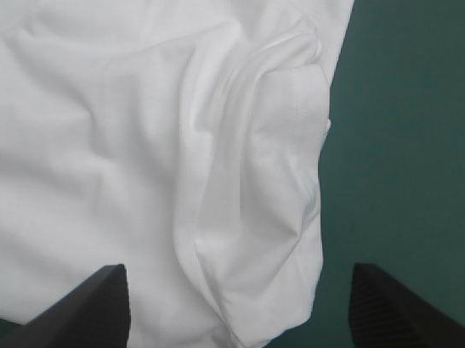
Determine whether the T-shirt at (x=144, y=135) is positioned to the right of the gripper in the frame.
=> Nope.
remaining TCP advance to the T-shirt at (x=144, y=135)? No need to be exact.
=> 0.16 m.
